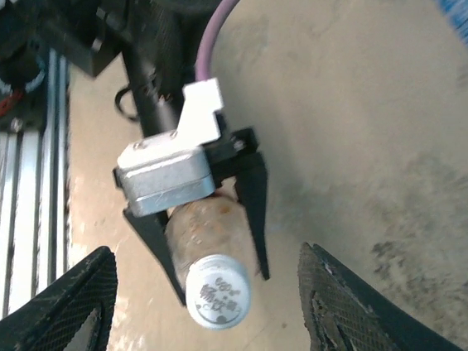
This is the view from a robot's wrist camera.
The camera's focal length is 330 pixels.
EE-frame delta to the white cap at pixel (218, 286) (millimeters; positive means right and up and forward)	[5, -44, 27]
